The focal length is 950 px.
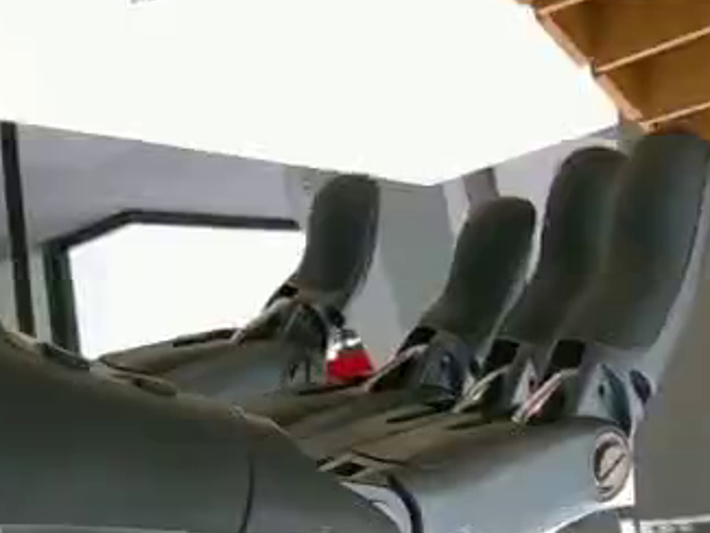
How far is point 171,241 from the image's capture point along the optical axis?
137.10 inches

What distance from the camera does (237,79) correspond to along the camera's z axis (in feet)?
1.666

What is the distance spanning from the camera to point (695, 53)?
23.1 centimetres

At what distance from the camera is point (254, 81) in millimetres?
511

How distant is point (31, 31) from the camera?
0.415 metres
